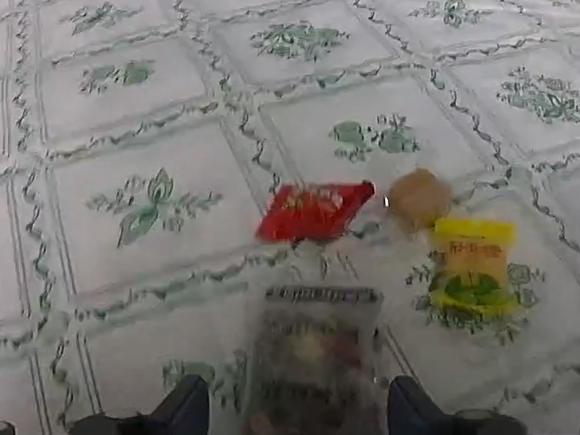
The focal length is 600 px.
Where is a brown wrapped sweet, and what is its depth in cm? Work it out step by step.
Position in the image: (418, 196)
Endpoints: (404, 175), (435, 221)
Apparent size = √((435 − 404)² + (221 − 175)²) = 55 px
True size ≈ 2.3 cm
Depth = focal length × true size / apparent size = 600 × 2.3 / 55 = 25.1 cm
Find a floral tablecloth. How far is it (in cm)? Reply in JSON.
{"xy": [157, 75], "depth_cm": 29.3}
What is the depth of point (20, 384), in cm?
18.8
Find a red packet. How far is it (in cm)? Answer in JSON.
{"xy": [312, 212], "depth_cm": 22.4}
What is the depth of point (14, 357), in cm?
19.4
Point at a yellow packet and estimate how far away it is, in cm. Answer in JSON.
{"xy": [470, 270], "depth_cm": 20.7}
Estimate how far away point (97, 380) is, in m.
0.190
